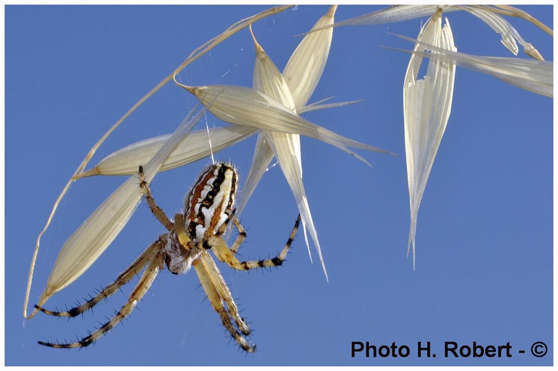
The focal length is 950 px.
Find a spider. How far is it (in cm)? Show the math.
Location: (187, 254)
Opposite edges: (51, 347), (299, 214)
Size in the image = sqrt((299 - 51)**2 + (347 - 214)**2) = 281 px
True size ~ 3.1 cm
Depth = focal length * true size / size in the image = 950 * 3.1 / 281 = 10.5 cm
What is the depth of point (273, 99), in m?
0.09
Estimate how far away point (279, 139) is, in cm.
8.8
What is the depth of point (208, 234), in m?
0.10
